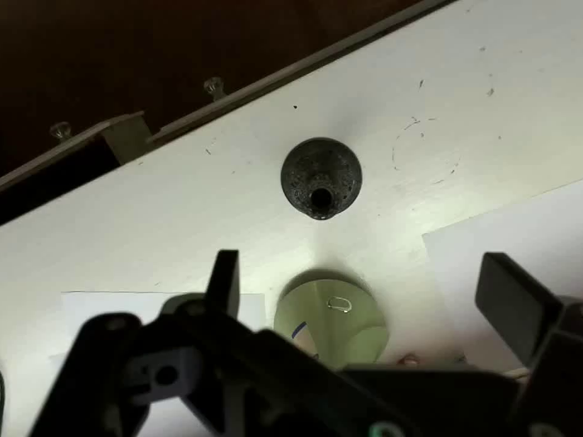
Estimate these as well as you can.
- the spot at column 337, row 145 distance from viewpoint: 50.6 centimetres.
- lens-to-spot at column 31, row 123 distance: 141.4 centimetres.
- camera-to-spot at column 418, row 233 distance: 54.0 centimetres.
